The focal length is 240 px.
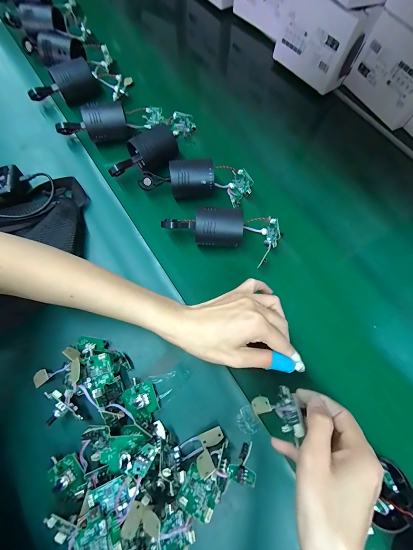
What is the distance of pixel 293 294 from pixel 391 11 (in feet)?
2.139

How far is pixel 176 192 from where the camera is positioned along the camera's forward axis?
0.376m

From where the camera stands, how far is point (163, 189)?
15.42 inches

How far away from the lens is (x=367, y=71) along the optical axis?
0.456 m

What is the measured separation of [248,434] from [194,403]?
0.070 meters

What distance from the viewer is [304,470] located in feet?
0.598

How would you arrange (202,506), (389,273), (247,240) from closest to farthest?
1. (202,506)
2. (247,240)
3. (389,273)

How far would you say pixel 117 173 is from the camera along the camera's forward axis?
1.241ft

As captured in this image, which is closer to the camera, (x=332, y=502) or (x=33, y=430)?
(x=332, y=502)

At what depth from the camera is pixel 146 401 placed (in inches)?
10.89

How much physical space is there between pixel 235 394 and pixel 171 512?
122 mm

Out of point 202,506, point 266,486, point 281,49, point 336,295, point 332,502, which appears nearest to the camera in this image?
point 332,502

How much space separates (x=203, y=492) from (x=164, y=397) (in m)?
0.098

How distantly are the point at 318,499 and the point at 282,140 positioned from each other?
73.0 centimetres

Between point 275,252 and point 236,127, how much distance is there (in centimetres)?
42.2

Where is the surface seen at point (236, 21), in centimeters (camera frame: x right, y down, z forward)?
(7.4, -61.8, 58.7)

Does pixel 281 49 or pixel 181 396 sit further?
pixel 281 49

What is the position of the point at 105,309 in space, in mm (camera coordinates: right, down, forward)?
(-97, 34, 233)

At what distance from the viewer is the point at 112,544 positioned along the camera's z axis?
214 mm

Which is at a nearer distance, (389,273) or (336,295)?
(389,273)

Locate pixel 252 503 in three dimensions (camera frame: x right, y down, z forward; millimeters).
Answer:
(50, 246, 260)

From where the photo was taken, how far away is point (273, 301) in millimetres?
267

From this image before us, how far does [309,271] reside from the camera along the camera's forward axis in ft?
2.553
